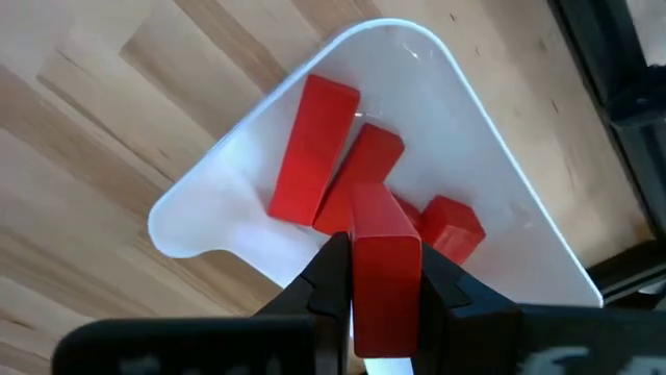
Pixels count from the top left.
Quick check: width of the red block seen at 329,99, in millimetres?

29 millimetres, roughly.

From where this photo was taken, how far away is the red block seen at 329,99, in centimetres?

The camera is 17.6 centimetres from the red block seen at 329,99.

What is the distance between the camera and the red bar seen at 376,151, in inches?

Approximately 7.7 inches.

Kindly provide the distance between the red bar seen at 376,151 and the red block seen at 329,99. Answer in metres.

~0.042 metres

